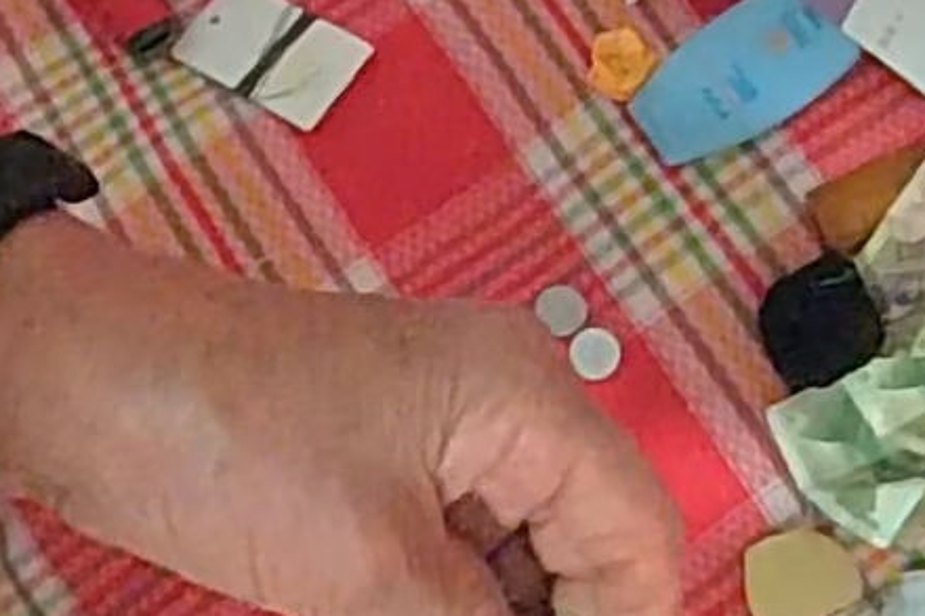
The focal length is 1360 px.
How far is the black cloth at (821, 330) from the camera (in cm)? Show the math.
Endpoints: (765, 354), (871, 295)
Physical span ~ 4.2 cm
Span in the image = sqrt((871 - 765)**2 + (354 - 295)**2) = 121 px
Distance = focal length * physical span / span in the image = 1360 * 4.2 / 121 = 47.2 cm
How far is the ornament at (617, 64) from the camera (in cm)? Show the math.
Endpoints: (636, 31), (597, 91)
Physical span ~ 2.7 cm
Span in the image = sqrt((636 - 597)**2 + (91 - 31)**2) = 72 px
Distance = focal length * physical span / span in the image = 1360 * 2.7 / 72 = 51.0 cm
